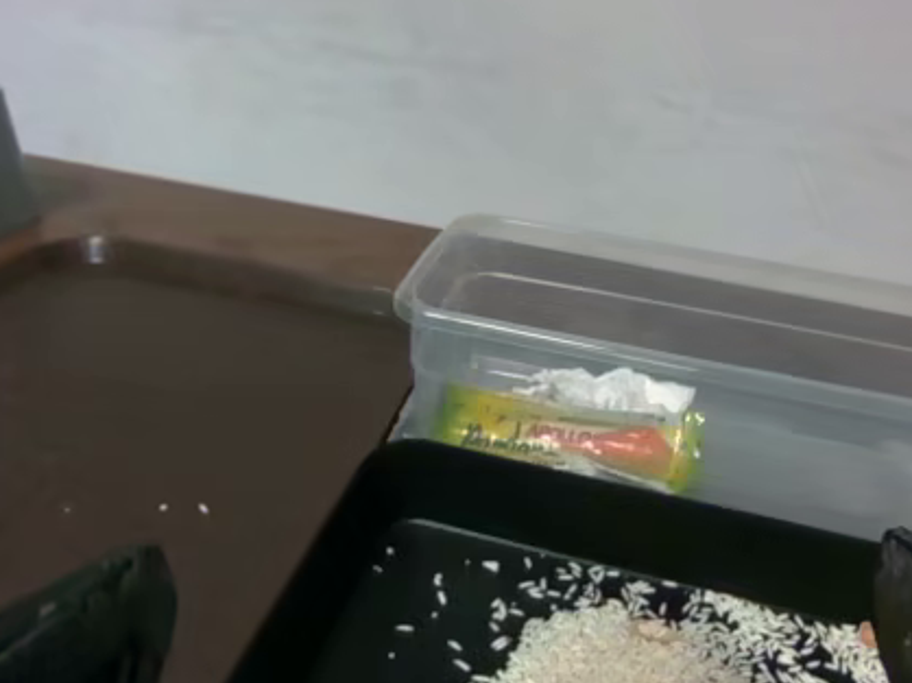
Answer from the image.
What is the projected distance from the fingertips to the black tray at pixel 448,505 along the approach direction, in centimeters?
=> 18.9 cm more.
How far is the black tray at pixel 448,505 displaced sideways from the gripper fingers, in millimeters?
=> It comes to 28 mm left.
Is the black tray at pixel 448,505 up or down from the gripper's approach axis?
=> Go down.
